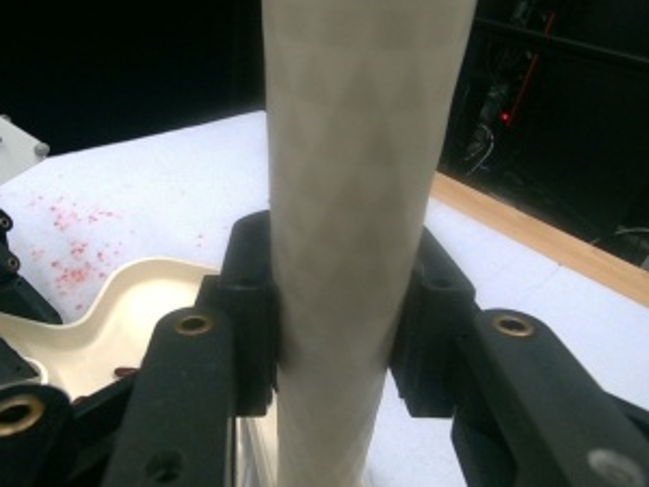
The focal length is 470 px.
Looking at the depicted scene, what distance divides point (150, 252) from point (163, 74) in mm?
932

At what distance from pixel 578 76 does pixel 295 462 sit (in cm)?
186.6

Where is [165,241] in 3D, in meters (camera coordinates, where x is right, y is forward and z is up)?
(-0.124, 0.356, 0.002)

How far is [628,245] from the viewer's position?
1.61 meters

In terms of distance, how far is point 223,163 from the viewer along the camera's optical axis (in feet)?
1.57

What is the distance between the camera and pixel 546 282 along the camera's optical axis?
393 millimetres

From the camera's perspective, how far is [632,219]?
5.196 feet

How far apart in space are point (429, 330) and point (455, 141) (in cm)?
185.8

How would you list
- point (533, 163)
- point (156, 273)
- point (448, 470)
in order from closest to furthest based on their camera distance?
point (448, 470), point (156, 273), point (533, 163)

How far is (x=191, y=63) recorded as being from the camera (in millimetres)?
1183

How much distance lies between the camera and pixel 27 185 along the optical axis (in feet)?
1.28

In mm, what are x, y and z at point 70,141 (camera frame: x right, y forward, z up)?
(-572, 1009, 229)

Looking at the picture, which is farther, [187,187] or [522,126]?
[522,126]

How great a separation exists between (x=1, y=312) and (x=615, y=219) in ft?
5.89

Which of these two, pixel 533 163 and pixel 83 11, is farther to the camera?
pixel 533 163

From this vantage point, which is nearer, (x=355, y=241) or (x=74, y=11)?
(x=355, y=241)

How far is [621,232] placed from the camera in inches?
62.62

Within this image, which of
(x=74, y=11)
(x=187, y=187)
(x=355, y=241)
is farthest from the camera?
(x=74, y=11)

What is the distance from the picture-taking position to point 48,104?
0.93 meters

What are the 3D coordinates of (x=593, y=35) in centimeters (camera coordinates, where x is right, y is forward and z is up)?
(93.2, 169.6, 72.4)

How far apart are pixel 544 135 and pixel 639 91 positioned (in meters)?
0.34

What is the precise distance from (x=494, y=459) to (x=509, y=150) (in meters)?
2.04

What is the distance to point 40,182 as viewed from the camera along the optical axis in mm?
396
